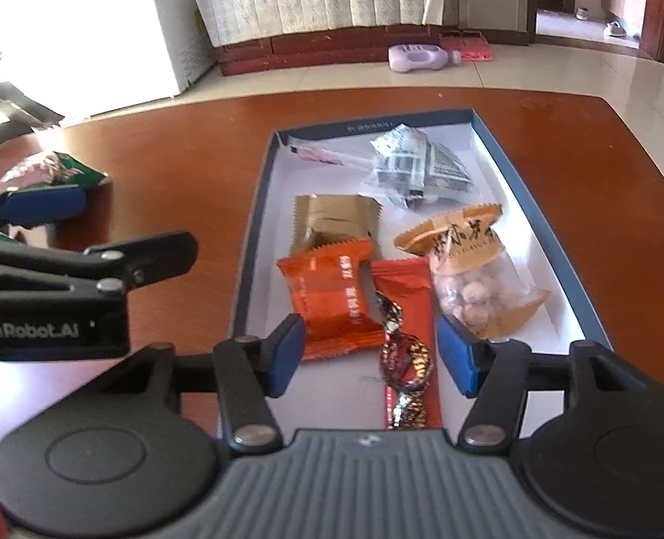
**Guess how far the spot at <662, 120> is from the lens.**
114.5cm.

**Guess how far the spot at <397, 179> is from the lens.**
26.4cm.

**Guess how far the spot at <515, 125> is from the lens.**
35.0cm.

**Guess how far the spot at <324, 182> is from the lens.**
30.9cm.

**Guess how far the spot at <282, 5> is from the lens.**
156.1cm.

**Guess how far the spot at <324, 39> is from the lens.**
168.6cm.

